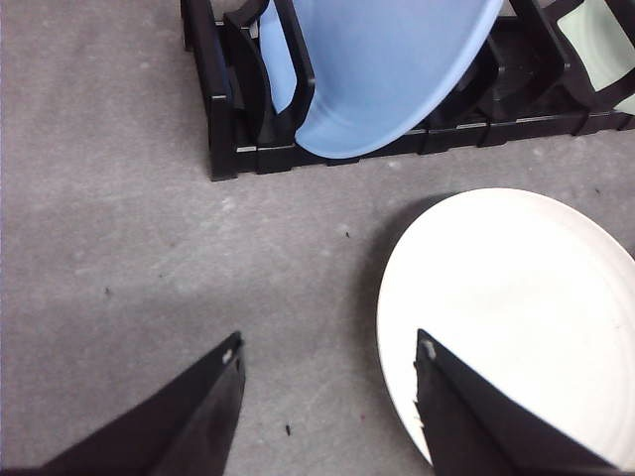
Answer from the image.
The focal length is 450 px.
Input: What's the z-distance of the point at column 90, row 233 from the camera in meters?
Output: 0.263
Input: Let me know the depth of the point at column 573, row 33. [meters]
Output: 0.391
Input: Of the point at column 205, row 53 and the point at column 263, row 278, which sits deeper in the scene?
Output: point at column 263, row 278
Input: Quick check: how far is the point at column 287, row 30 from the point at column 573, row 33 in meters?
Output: 0.273
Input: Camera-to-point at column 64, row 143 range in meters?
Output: 0.280
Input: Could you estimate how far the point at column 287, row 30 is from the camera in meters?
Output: 0.264
